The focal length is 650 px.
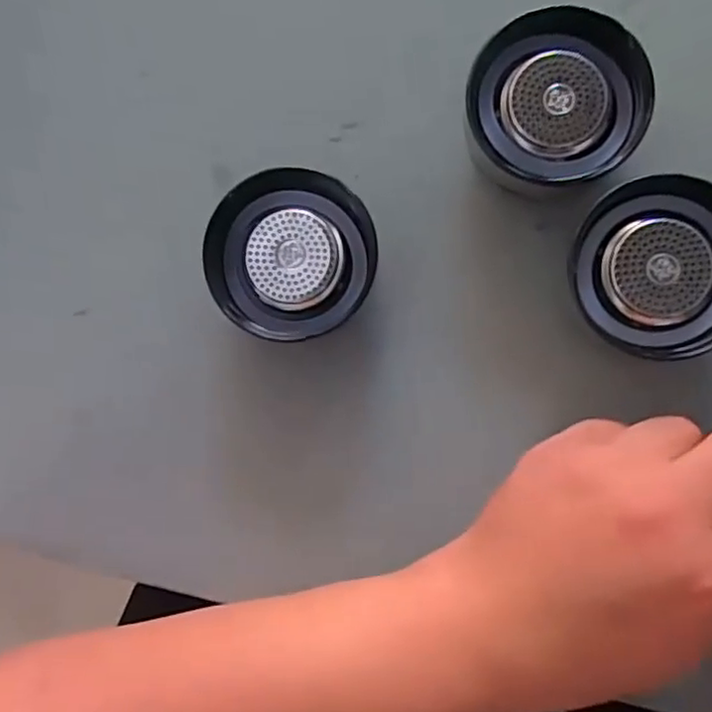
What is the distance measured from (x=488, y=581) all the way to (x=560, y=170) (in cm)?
15.9

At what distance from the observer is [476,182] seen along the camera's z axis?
27.4cm

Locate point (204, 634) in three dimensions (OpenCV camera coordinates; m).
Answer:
(-0.057, 0.105, 0.245)

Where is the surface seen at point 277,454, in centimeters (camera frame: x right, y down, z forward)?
(-3.5, 4.4, 29.1)

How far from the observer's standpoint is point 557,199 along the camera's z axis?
0.271 meters

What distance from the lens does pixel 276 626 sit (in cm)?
24.4

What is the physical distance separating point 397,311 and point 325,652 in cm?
13.7

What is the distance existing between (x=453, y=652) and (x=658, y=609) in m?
0.068

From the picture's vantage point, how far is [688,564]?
196 millimetres

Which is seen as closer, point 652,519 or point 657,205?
point 652,519

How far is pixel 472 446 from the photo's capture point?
0.893 feet

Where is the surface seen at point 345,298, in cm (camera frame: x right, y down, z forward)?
(-0.4, -2.3, 26.0)

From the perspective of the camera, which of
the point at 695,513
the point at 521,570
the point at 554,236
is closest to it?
the point at 695,513

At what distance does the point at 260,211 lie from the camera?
0.843ft

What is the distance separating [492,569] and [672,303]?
0.387 feet

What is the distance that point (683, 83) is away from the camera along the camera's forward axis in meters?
0.274

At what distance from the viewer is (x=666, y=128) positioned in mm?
276

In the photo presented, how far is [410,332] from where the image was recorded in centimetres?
27.9

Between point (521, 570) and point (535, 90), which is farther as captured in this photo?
point (535, 90)

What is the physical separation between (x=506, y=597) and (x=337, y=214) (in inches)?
6.14

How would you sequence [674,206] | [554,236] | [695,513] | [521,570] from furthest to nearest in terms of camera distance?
[554,236], [674,206], [521,570], [695,513]

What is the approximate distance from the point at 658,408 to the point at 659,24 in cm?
16.3

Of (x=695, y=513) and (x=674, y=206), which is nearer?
(x=695, y=513)
